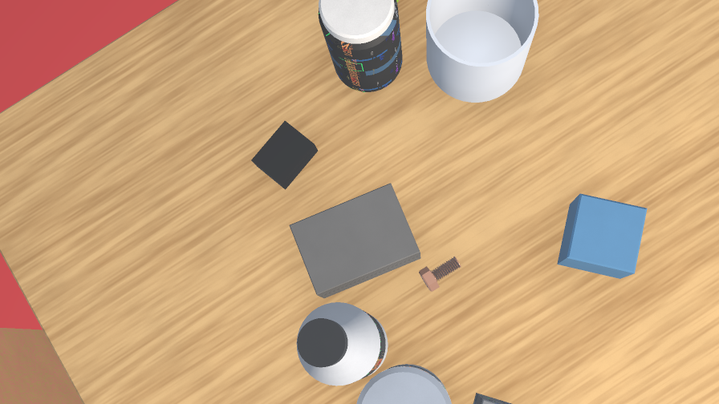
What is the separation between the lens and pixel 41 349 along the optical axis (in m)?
1.516

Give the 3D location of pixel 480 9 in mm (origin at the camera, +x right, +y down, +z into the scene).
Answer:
(113, -180, 775)

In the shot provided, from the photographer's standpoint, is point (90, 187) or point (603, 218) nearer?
point (603, 218)

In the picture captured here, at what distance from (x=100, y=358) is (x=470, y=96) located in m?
0.412

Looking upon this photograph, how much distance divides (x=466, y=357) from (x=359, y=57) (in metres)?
0.276

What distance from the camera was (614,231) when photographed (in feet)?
2.238

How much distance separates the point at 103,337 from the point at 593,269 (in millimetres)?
442

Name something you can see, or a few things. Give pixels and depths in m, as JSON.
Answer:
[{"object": "bottle", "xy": [341, 344], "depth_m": 0.511}, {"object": "block", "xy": [602, 236], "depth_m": 0.682}, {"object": "bolt", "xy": [438, 272], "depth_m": 0.729}]

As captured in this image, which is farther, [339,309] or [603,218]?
[603,218]

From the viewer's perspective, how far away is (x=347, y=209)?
2.318 ft

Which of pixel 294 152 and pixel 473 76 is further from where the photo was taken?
pixel 294 152

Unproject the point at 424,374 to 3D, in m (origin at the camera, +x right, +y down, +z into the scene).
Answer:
(0.049, 0.130, 0.623)

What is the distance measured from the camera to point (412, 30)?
0.785 meters

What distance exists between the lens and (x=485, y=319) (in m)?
0.733

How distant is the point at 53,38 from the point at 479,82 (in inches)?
52.95

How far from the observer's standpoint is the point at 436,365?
0.730 m

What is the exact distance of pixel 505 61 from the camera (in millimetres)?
670

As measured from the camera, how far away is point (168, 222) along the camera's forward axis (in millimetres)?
772
